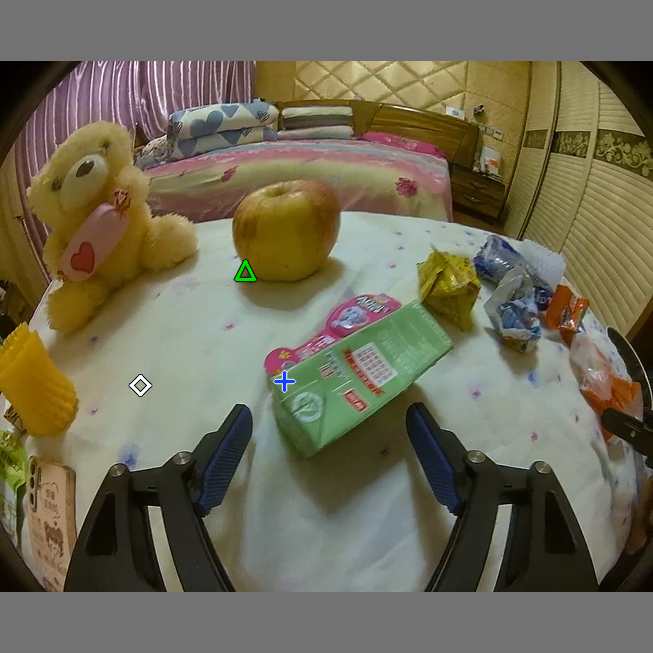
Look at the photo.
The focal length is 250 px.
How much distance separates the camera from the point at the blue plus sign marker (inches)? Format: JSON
{"answer_in": 3.6}
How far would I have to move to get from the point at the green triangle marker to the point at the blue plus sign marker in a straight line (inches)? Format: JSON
{"answer_in": 6.8}
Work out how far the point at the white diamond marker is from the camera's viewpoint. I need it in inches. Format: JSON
{"answer_in": 5.6}
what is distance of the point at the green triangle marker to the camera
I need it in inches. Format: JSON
{"answer_in": 9.1}
